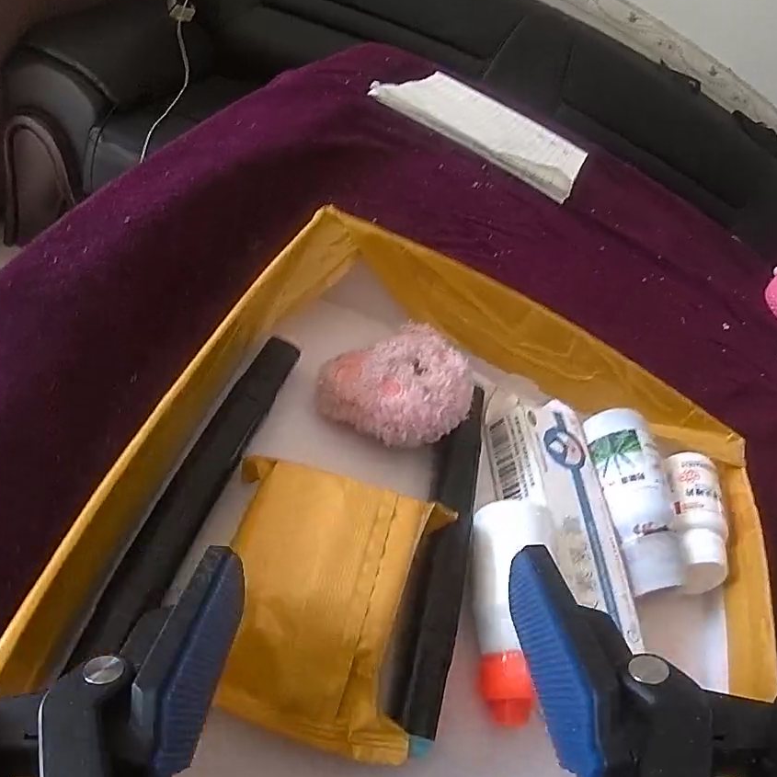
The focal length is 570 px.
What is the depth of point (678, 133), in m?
1.199
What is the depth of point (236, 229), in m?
0.239
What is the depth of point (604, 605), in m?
0.170
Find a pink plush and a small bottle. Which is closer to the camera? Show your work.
Pink plush: at (402, 390), depth ≈ 18.3 cm
Small bottle: at (692, 474), depth ≈ 21.1 cm
Depths: 18.3 < 21.1
Closer: pink plush
